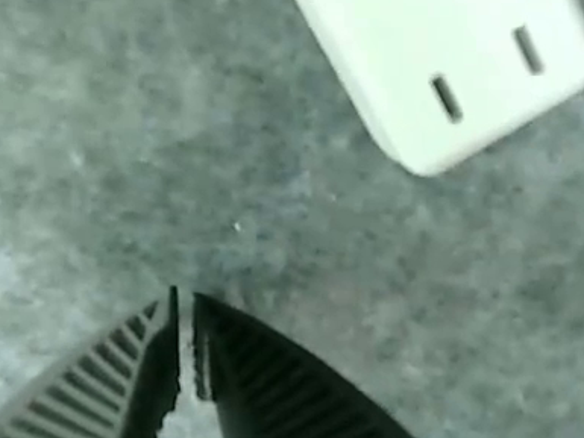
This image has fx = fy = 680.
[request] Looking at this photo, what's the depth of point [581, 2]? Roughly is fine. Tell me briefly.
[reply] The camera is 4 in from point [581, 2].
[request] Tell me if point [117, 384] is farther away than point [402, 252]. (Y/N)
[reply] N.
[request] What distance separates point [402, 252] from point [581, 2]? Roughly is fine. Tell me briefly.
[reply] I get 2 in.
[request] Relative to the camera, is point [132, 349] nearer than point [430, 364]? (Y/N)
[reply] Y.
